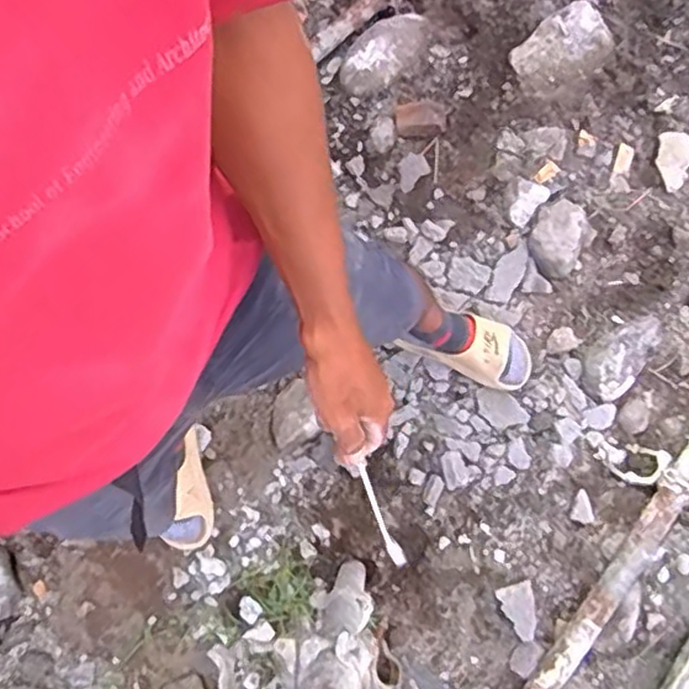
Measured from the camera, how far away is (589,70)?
1462mm

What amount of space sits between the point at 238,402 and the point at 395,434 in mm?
302

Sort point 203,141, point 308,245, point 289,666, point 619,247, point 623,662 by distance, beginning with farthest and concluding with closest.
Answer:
1. point 619,247
2. point 623,662
3. point 289,666
4. point 308,245
5. point 203,141

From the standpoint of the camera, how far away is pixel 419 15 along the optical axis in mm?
1537

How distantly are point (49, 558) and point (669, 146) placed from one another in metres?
1.417

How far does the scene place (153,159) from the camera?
28.6 centimetres

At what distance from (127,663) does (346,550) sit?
1.356ft

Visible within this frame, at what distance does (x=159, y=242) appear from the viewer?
0.321m

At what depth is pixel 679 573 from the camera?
124.8 cm

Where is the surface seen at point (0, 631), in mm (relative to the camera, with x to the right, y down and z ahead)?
(-594, 496, 1270)

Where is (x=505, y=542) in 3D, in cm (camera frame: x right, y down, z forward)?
(28.1, 34.5, 125.9)

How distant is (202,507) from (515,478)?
0.558m

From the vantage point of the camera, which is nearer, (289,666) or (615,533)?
(289,666)

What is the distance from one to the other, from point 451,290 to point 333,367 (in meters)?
0.842

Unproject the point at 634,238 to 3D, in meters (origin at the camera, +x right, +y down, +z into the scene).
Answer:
(0.566, -0.207, 1.398)

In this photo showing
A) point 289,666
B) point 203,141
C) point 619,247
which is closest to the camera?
point 203,141

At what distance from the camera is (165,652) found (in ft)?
4.065

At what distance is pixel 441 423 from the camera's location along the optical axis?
1301 millimetres

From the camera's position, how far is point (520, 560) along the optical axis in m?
1.256

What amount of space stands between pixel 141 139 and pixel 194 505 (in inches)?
43.23

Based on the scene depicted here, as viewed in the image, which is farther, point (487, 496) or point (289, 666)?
point (487, 496)

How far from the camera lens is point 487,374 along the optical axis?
1.272 metres

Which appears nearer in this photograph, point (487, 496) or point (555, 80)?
point (487, 496)
